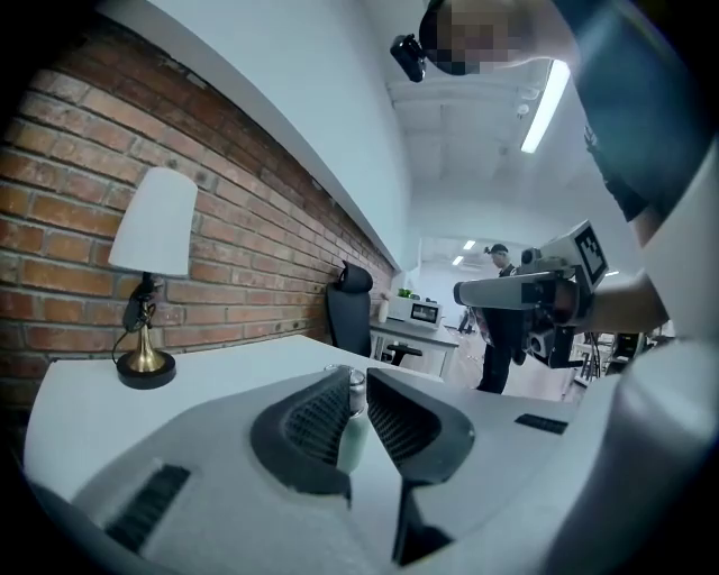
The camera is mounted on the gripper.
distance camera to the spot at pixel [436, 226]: 2.48 m
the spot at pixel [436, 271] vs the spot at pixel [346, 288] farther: The spot at pixel [436, 271]
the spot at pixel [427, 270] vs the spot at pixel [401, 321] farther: The spot at pixel [427, 270]
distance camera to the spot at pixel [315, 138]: 0.46 m
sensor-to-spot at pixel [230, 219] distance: 0.40 m
